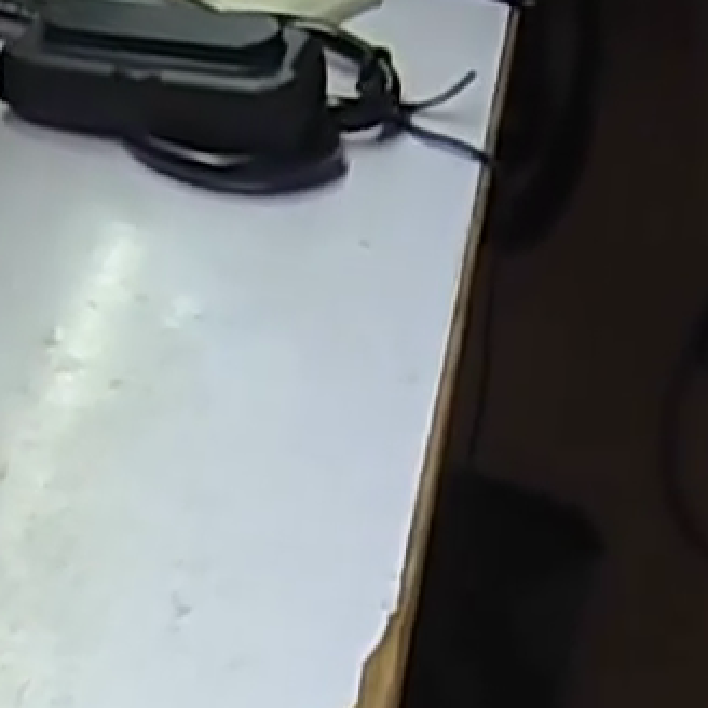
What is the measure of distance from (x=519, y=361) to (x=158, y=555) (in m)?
0.375

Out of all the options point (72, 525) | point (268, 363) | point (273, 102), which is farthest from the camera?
point (273, 102)

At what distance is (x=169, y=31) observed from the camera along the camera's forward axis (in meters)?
0.452

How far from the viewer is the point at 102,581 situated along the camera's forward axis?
0.328 m

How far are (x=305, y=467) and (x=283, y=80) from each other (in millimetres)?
140

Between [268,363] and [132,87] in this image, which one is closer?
[268,363]

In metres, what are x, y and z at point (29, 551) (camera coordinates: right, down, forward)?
(-0.077, 0.047, 0.330)

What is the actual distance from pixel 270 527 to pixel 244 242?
11.5 centimetres

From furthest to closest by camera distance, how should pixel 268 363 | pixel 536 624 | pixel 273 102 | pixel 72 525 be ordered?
1. pixel 536 624
2. pixel 273 102
3. pixel 268 363
4. pixel 72 525

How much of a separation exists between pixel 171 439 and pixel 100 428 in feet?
0.062

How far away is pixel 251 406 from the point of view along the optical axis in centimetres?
38.4

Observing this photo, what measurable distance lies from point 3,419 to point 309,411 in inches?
3.25

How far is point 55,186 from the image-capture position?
0.449m

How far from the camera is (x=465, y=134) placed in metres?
0.493

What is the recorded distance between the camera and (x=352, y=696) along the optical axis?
31.3 centimetres

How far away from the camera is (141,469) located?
35.7 cm

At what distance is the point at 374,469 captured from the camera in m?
0.369

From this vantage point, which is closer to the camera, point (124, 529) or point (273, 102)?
point (124, 529)

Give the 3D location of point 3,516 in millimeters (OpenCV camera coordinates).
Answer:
(-85, 40, 338)

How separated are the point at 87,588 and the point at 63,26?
0.693 ft

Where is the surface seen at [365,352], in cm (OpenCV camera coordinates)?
(0.3, 0.0, 40.4)

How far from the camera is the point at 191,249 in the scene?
1.395ft

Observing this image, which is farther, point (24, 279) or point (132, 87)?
point (132, 87)
